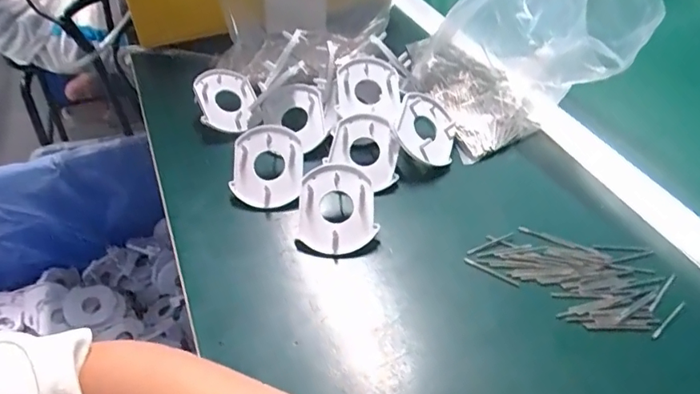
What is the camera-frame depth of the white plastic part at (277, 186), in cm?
42.9
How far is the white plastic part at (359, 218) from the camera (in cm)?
39.0
